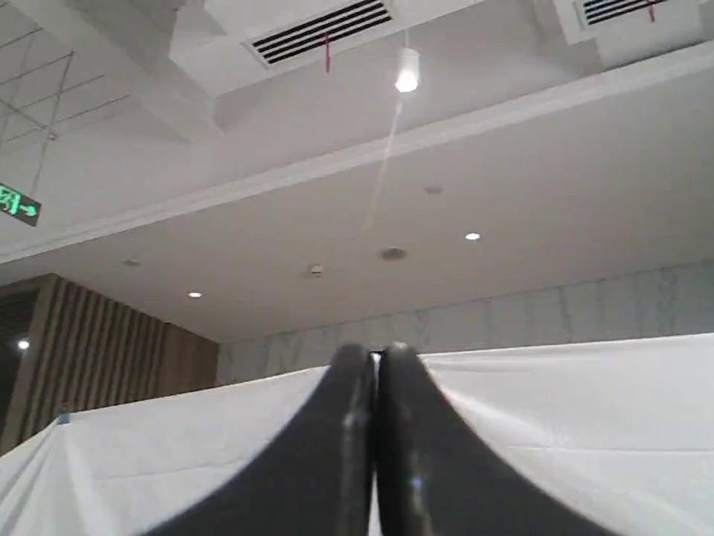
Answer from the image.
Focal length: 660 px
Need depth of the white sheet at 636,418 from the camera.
The depth is 1.30m.
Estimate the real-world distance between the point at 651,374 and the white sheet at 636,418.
It comes to 0.09m.
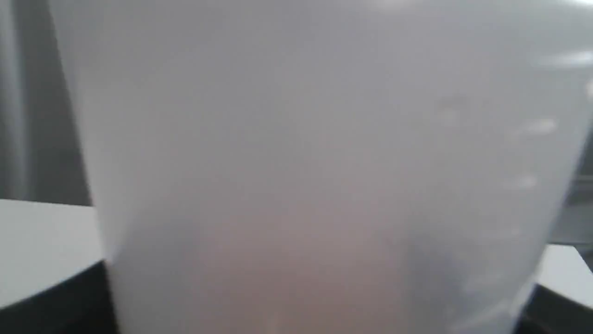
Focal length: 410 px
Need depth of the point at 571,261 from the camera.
The depth is 0.60m.
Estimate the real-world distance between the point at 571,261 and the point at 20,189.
It comes to 0.85m.
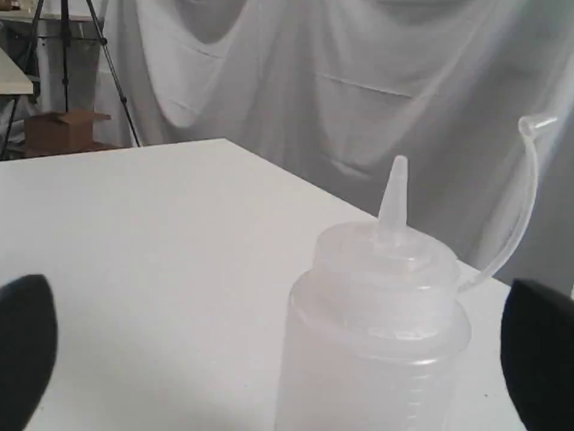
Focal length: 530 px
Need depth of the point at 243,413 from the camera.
The depth is 0.36m.
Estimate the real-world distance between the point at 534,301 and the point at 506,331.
It comes to 0.01m.
